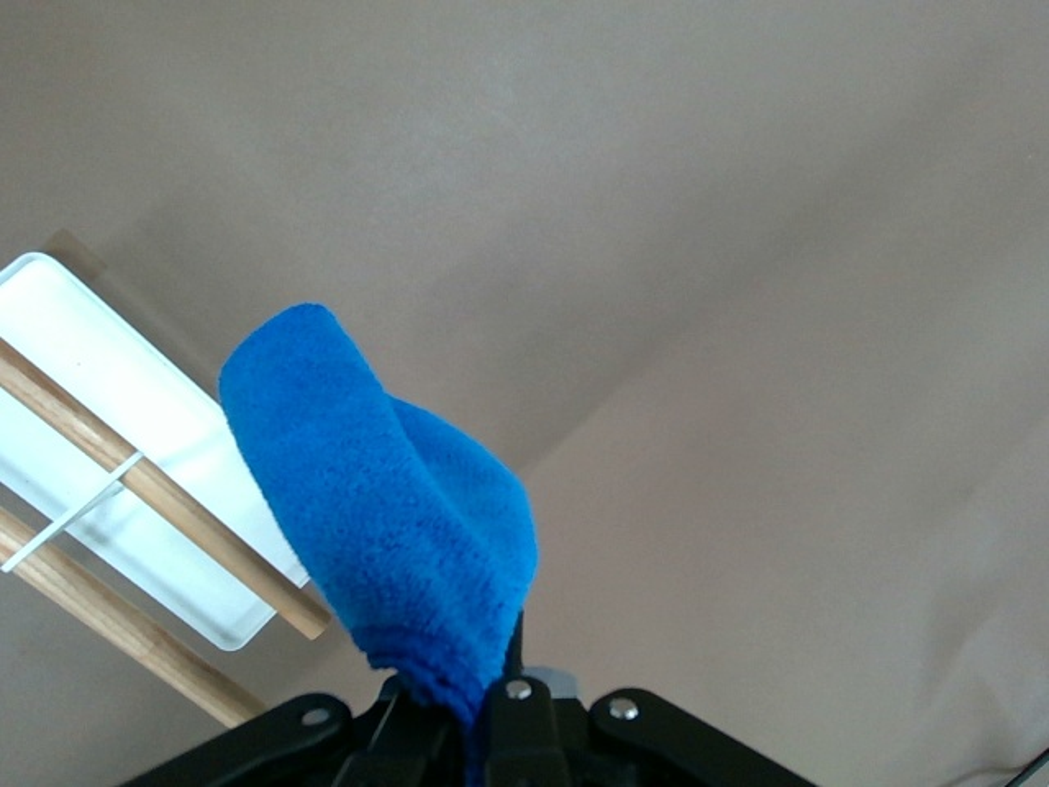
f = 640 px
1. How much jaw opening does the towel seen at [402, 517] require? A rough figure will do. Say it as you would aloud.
four centimetres
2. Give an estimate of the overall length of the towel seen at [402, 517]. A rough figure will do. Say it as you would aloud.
nine centimetres
